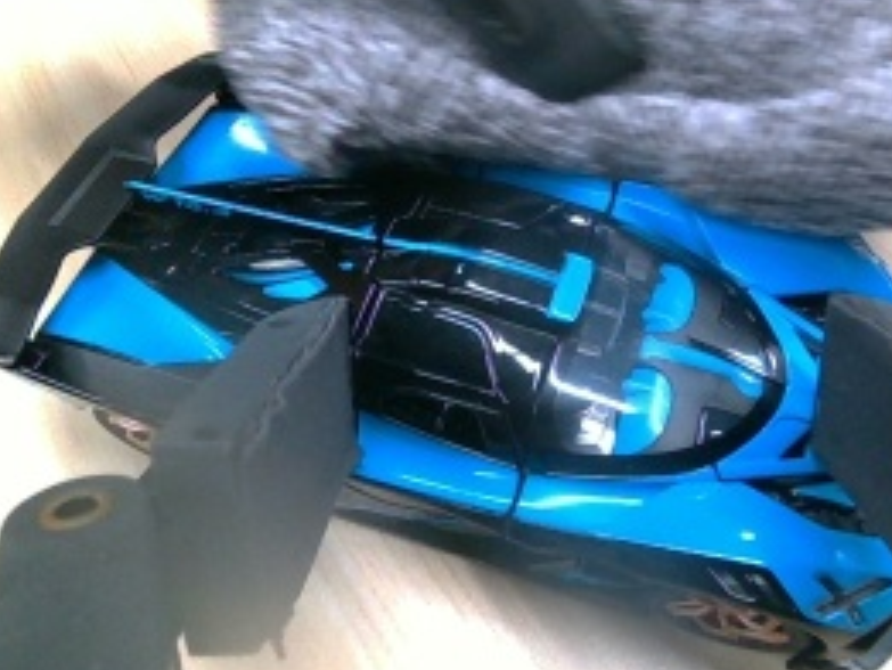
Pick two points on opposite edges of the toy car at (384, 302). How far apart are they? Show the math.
Real size ≈ 12.6 cm
Endpoints: (50, 186), (809, 450)
Apparent size = sqrt((809 - 50)^2 + (450 - 186)^2) = 804 px
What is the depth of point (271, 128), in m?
0.12
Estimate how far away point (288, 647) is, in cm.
11.1
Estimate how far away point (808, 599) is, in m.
0.09
